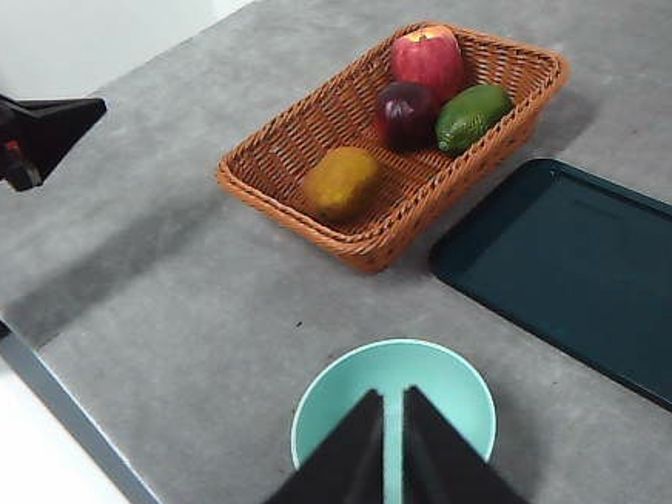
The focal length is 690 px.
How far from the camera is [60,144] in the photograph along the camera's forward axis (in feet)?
1.748

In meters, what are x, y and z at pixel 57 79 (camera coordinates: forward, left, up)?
(1.429, 0.549, 0.343)

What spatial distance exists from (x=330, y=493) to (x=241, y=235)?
1.795 ft

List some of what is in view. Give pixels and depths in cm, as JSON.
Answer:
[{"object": "orange-brown fruit", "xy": [342, 182], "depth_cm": 55.6}, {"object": "flat dark rectangular plate", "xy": [648, 295], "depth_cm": 48.3}, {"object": "wicker basket", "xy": [288, 179], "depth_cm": 64.1}, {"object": "bowl", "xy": [463, 409], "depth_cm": 42.9}]

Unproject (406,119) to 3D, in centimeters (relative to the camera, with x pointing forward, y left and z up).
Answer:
(60.4, -6.1, 11.6)

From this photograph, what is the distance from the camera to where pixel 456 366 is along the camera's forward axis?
426 millimetres

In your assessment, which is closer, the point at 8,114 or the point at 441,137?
the point at 8,114

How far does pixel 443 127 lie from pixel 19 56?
1.059m

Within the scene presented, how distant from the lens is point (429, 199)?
1.698 ft

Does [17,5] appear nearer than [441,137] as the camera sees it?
No

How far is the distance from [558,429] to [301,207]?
296mm

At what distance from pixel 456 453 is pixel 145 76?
837mm

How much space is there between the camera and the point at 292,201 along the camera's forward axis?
2.068 feet

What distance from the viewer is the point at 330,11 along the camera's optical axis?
2.900 feet

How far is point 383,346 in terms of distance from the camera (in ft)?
1.457

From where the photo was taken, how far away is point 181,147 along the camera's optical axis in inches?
29.12

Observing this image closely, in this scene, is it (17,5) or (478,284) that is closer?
(478,284)

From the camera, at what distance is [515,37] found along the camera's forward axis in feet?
2.489
